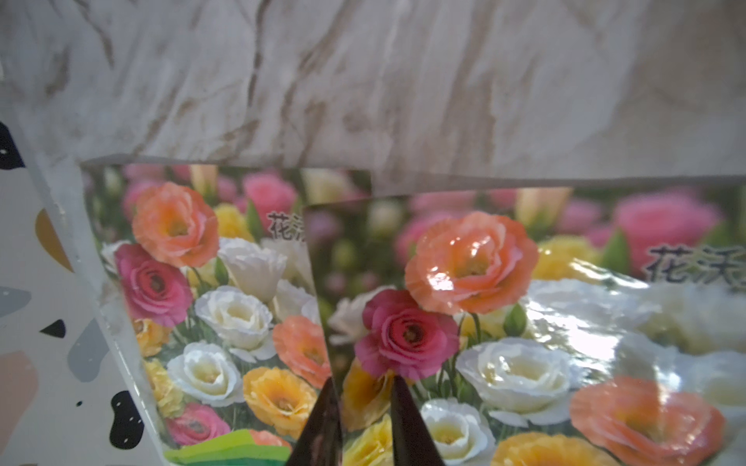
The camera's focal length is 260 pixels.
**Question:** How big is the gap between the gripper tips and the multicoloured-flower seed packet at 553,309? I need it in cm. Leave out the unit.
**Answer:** 6.5

